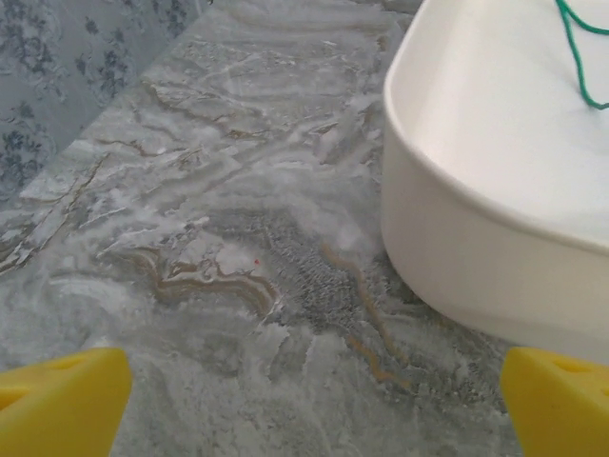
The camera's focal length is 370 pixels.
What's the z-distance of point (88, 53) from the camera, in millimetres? Maybe 305 millimetres.
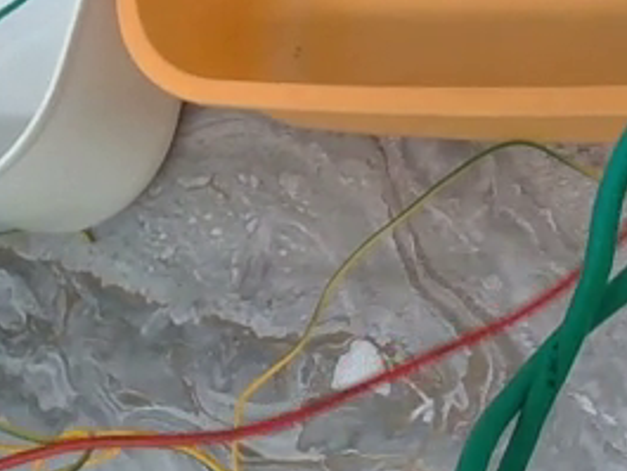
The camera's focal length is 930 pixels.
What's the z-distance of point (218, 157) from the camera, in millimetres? Maybe 365 millimetres.
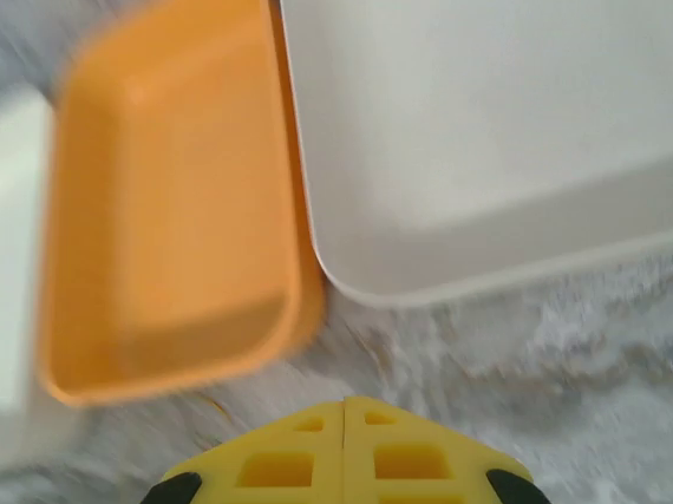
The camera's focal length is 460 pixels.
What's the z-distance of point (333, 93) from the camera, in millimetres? Maybe 373 millimetres.
